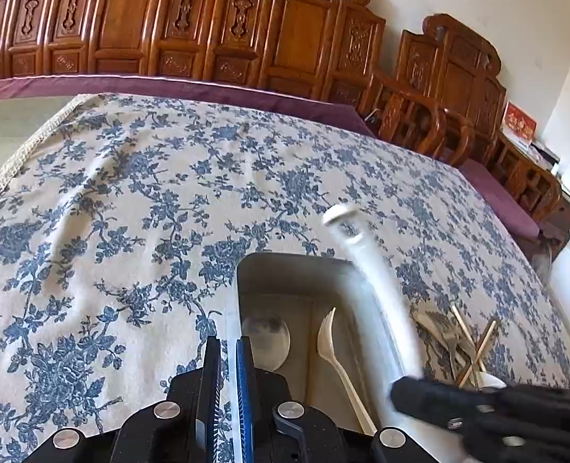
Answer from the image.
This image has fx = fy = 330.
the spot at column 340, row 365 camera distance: 25.1 centimetres.
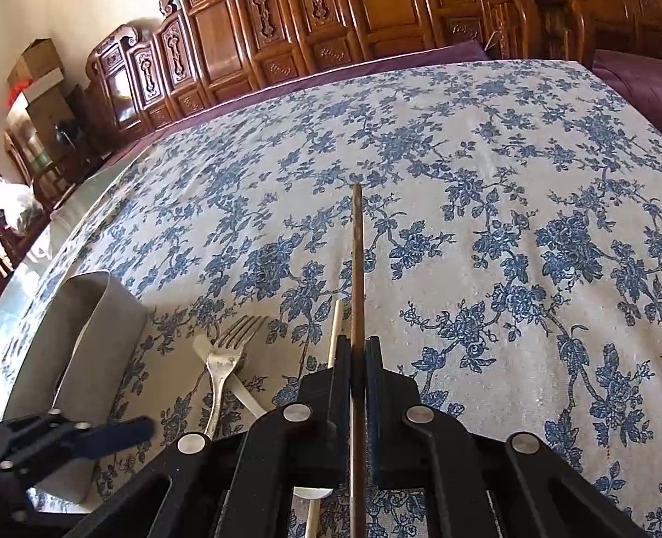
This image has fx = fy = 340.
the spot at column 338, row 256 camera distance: 25.5 centimetres.
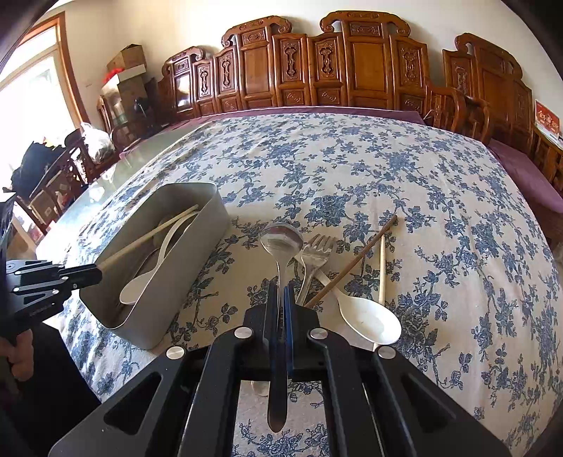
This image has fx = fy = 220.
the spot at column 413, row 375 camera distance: 5.1 centimetres.
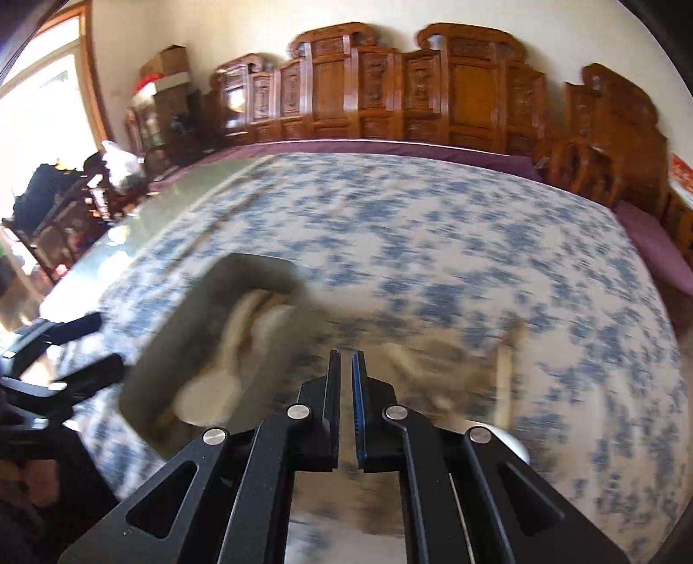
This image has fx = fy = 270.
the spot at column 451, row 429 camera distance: 17.5 centimetres.
